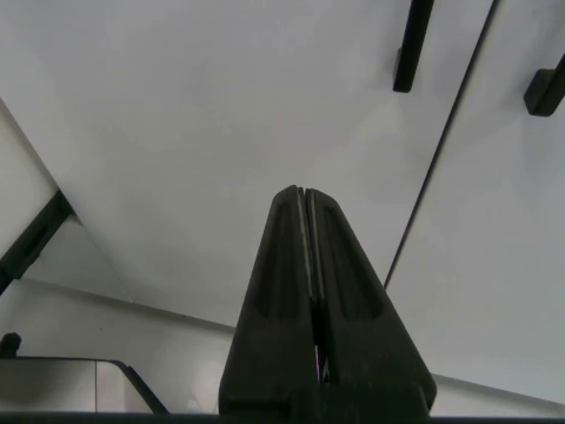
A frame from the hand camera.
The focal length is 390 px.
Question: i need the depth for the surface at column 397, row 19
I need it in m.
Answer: Around 0.221 metres.

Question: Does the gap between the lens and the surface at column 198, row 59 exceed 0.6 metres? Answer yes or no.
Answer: No.

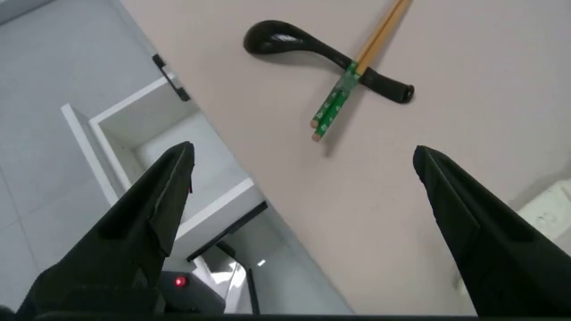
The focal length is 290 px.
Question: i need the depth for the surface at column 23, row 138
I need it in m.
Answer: Around 1.188 metres.

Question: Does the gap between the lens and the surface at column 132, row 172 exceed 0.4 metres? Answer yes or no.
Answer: Yes.

